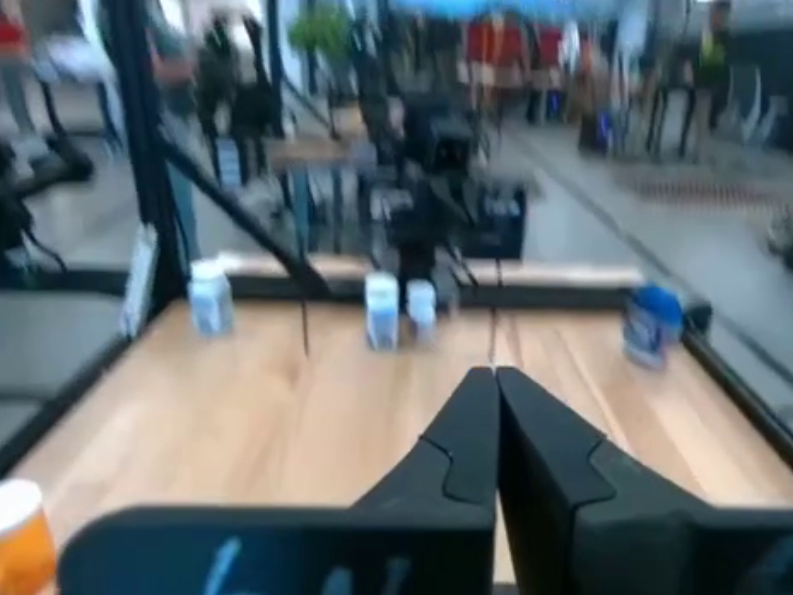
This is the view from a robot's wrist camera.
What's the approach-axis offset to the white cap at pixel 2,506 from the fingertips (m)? 0.197 m
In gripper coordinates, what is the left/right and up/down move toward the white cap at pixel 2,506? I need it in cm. 29.8 cm left, 19.5 cm down
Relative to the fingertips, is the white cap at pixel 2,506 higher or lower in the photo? lower
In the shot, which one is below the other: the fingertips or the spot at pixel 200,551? the spot at pixel 200,551
